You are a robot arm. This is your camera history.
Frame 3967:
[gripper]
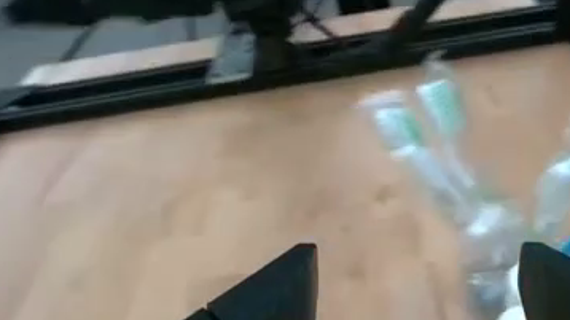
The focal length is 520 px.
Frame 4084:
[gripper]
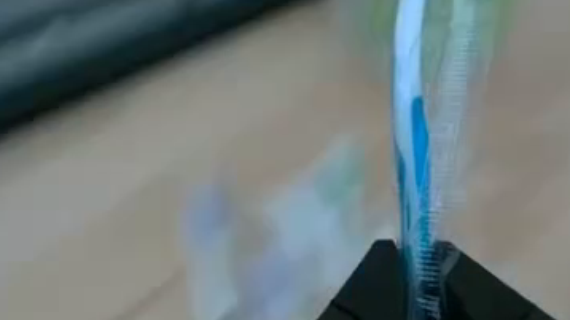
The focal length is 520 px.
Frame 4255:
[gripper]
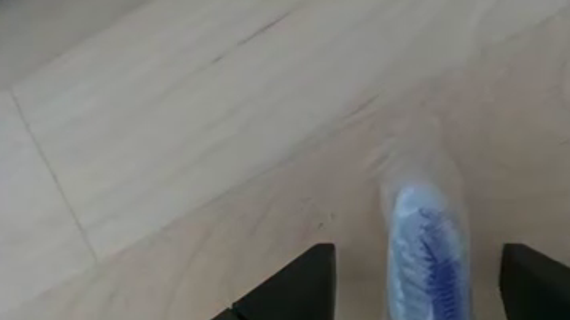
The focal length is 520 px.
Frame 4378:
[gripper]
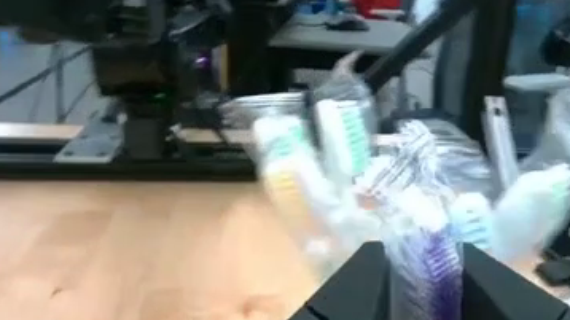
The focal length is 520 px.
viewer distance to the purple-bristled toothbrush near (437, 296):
0.095 m
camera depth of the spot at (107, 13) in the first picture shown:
0.305 m
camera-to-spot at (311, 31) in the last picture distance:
1.198 m
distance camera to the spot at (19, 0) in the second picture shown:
0.350 m
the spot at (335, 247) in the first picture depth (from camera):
0.421 m
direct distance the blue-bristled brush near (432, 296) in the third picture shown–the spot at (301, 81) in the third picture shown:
0.054 m
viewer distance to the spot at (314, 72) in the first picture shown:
0.635 m
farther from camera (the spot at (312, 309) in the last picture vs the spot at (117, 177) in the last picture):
The spot at (117, 177) in the last picture
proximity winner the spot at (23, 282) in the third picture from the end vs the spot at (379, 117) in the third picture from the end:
The spot at (23, 282) in the third picture from the end
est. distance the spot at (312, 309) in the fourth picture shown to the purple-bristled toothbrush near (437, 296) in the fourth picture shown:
0.033 m
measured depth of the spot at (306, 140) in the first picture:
0.546 m
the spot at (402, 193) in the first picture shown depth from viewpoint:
0.452 m
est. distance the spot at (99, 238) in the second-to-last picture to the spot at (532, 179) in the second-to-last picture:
0.098 m
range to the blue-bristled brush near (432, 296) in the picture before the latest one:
0.102 m
